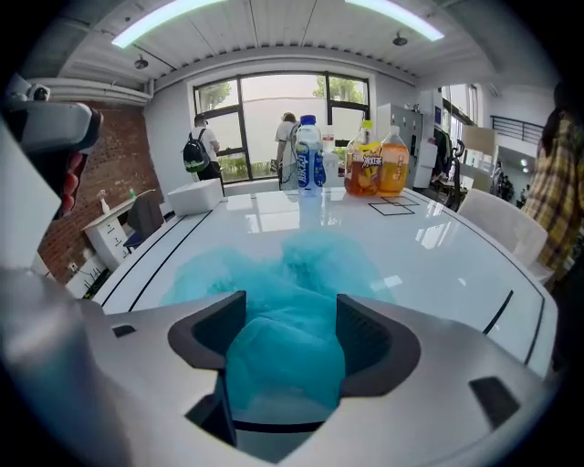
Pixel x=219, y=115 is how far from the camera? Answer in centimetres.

approx. 209.6 centimetres

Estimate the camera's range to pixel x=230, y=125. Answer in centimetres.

approx. 224.8 centimetres

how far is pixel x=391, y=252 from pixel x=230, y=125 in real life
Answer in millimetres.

approx. 3230 millimetres

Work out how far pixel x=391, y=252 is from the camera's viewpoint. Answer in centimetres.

approx. 16.3 centimetres

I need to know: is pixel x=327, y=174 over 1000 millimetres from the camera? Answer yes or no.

yes

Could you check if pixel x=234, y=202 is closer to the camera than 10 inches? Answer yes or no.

no

